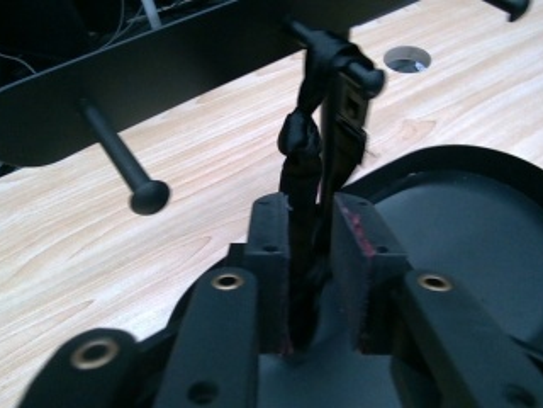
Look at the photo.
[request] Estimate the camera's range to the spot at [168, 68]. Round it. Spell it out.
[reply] Ten centimetres
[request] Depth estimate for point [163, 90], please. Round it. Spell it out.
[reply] Eleven centimetres
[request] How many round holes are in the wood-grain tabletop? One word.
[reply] One
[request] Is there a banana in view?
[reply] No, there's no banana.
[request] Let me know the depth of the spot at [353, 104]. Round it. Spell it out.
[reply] Ten centimetres
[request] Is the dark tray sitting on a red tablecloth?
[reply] No, it's on a light wood-grain surface.
